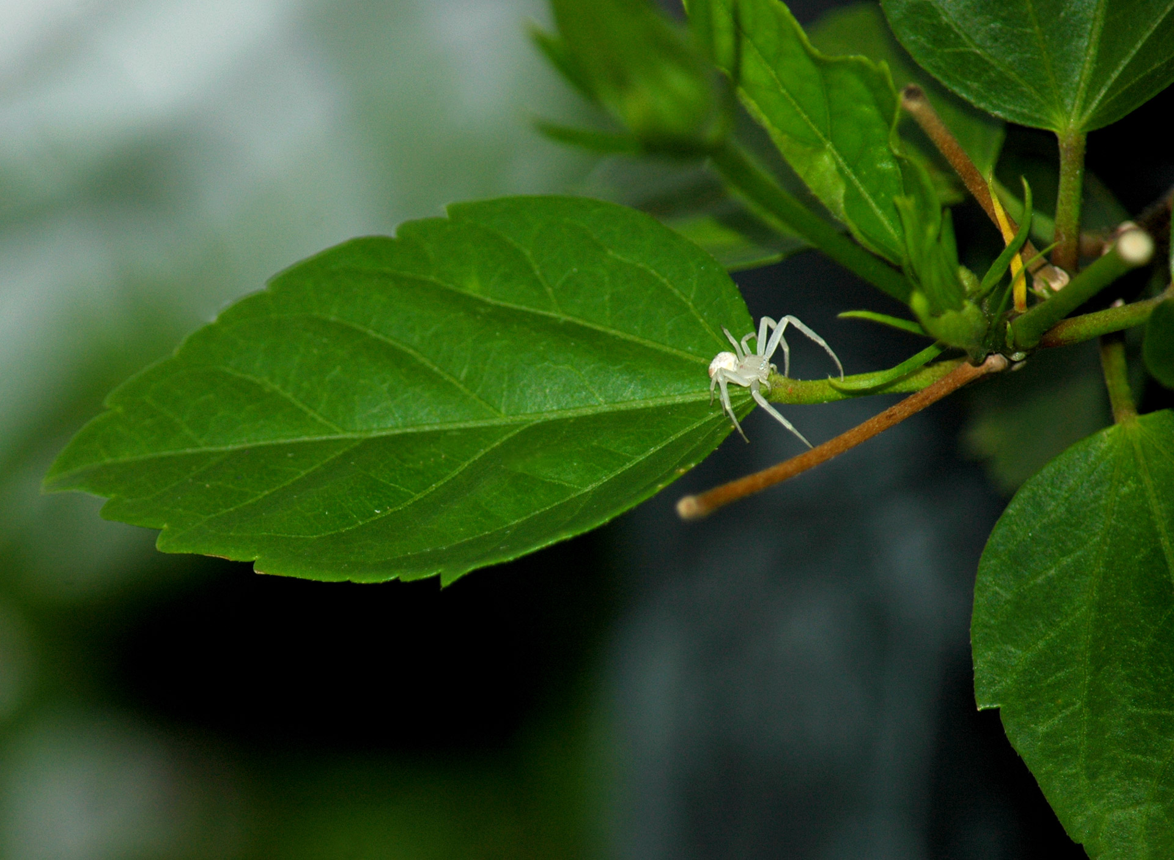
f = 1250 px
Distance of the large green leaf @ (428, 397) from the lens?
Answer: Roughly 124 millimetres.
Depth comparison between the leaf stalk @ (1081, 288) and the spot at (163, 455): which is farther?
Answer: The spot at (163, 455).
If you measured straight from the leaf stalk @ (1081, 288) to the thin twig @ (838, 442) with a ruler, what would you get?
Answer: Roughly 23 millimetres.
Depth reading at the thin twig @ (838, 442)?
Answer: Roughly 107 millimetres.
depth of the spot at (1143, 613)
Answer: Roughly 118 millimetres.
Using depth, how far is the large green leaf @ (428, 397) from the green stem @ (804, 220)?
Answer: Roughly 40 millimetres.
